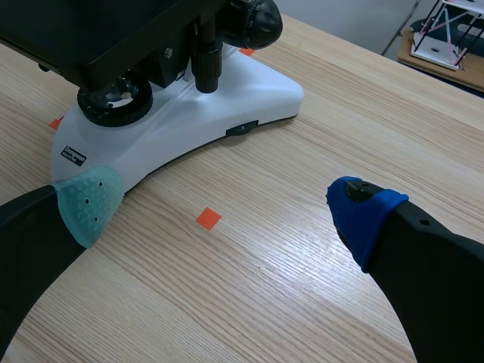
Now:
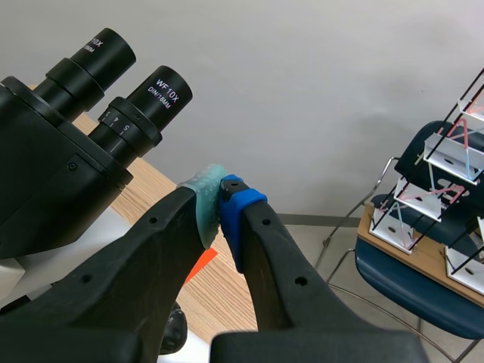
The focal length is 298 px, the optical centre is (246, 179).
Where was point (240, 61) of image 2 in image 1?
out of view
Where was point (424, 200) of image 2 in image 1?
[476, 1]
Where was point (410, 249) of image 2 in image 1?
[456, 64]
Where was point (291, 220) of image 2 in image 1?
hidden
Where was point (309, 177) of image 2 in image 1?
[336, 19]
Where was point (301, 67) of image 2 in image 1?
out of view
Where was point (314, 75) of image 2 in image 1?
out of view
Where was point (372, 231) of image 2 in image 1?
[414, 52]
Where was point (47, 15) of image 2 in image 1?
out of view
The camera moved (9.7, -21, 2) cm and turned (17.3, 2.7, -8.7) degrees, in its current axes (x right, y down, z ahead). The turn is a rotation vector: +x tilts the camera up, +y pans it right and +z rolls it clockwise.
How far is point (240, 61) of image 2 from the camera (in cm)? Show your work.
Match in image 1: out of view, so can't triangulate
Depth by eye ≈ 98.3 cm
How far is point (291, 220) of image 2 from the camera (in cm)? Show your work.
Match in image 1: hidden, so can't triangulate
Depth by eye ≈ 159.1 cm
